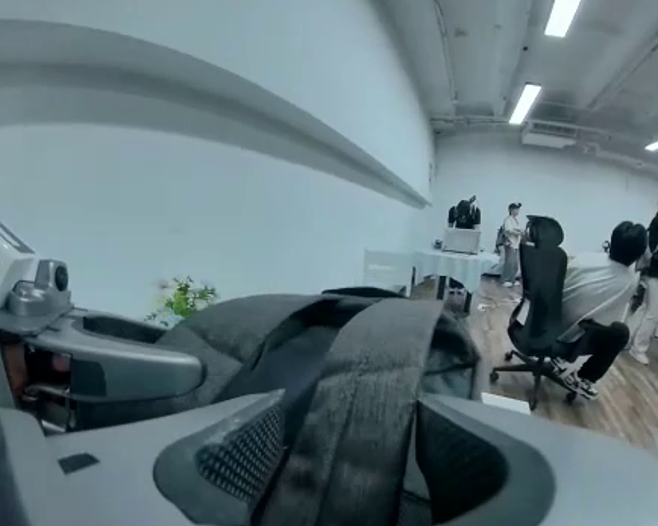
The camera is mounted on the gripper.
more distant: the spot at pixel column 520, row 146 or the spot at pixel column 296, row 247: spot at pixel column 520, row 146
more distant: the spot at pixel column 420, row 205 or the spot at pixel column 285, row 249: spot at pixel column 420, row 205
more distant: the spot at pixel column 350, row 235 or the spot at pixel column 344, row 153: spot at pixel column 350, row 235
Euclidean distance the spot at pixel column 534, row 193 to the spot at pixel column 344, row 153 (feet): 15.9
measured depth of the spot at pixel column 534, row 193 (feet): 12.2
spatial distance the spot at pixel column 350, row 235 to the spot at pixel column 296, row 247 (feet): 2.1
